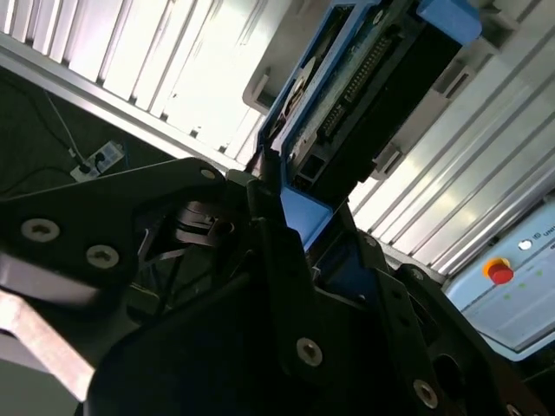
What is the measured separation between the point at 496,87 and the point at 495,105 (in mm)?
22

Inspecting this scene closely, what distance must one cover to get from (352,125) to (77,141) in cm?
143.0

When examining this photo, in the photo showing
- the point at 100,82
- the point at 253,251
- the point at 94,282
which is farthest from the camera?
the point at 100,82

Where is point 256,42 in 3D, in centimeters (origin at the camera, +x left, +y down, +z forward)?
(2.1, -17.9, 37.2)

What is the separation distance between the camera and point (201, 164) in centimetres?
10.9

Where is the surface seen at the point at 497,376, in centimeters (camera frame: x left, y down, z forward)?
(-5.6, 4.3, 8.5)

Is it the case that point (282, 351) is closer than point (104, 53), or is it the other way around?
point (282, 351)

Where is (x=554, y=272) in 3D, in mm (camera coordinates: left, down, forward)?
(-404, 96, 492)

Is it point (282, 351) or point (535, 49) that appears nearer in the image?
point (282, 351)

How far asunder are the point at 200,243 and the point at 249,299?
0.113 feet

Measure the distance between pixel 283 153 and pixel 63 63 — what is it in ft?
1.21

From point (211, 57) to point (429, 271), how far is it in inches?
17.24

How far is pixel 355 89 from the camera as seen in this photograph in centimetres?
11.4

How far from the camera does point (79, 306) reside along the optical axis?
62 mm

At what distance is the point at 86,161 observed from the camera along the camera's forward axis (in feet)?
4.29

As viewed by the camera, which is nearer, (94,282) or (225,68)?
(94,282)

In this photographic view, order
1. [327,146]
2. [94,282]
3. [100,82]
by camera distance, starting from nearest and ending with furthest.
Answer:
[94,282] < [327,146] < [100,82]

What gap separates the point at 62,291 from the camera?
0.199 ft

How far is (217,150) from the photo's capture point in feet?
1.44

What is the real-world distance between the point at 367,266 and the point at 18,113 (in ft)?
5.05

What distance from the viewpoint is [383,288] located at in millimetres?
95

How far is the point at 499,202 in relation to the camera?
47.1 centimetres

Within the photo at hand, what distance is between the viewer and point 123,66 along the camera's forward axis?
38.5 cm
